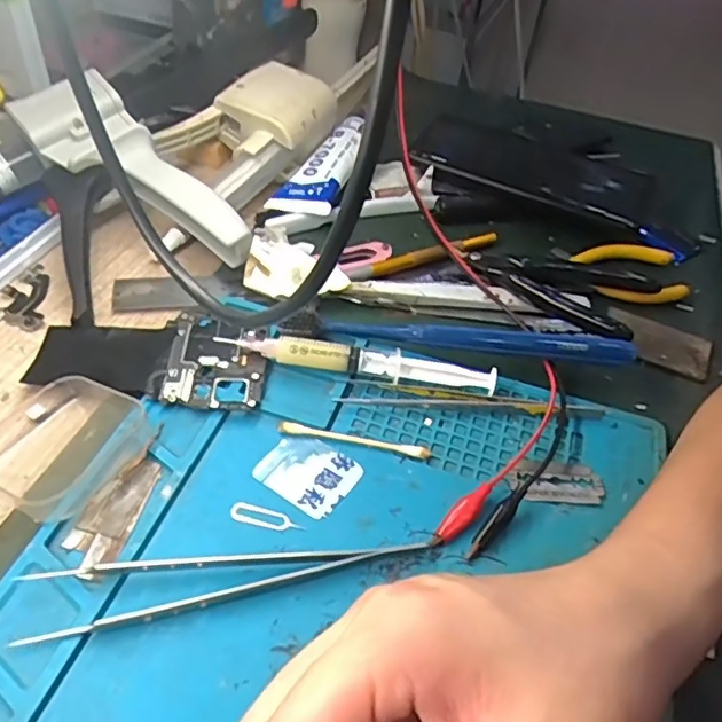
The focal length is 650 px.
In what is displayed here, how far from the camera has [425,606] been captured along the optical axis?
171mm

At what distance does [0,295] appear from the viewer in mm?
359

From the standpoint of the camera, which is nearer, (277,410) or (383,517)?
(383,517)

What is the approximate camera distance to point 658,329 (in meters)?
0.381

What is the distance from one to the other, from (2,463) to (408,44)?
0.486 m

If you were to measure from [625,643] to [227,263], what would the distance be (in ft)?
0.942

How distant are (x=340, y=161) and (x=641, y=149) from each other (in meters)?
0.262

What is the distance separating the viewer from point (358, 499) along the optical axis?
0.288 metres

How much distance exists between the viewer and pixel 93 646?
0.769ft

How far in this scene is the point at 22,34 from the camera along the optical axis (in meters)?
0.448

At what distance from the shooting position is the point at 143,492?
0.281 meters

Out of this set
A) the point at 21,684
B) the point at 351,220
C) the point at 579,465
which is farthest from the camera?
the point at 579,465

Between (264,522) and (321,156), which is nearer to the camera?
(264,522)

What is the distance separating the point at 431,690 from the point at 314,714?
1.16 inches

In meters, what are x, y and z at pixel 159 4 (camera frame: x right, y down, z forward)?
(-0.184, -0.327, 0.598)

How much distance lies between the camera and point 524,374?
0.345m

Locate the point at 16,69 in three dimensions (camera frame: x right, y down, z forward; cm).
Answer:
(-24.3, -20.5, 46.0)

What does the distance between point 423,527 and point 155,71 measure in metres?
0.474

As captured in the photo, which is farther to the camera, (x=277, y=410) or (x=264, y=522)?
(x=277, y=410)

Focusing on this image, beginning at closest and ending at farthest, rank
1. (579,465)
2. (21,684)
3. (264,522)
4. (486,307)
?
(21,684), (264,522), (579,465), (486,307)

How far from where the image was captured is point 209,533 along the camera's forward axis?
271 mm

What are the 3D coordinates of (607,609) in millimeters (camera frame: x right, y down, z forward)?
(67, 68, 178)

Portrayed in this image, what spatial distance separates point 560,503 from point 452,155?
398 millimetres
